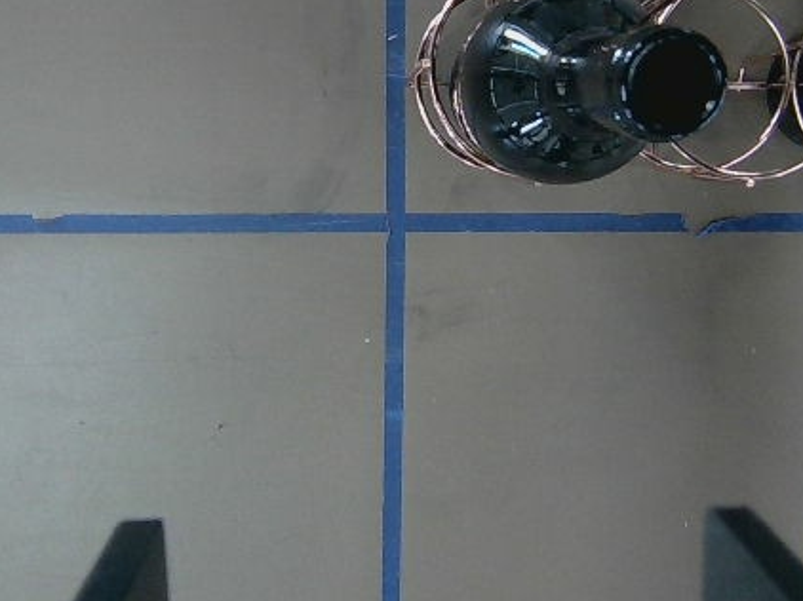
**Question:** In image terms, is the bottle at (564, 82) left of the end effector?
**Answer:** No

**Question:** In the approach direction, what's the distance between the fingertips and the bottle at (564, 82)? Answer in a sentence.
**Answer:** That'd be 11.7 centimeters.

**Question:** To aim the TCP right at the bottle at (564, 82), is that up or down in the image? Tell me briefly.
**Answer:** Up, toward the bottle at (564, 82).

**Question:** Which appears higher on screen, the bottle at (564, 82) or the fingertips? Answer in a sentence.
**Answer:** In the shot, the bottle at (564, 82) appears higher than the fingertips.

